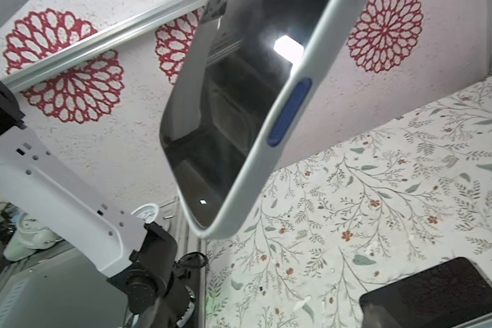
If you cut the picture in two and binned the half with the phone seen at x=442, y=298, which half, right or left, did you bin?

right

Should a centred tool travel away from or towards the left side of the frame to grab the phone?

away from

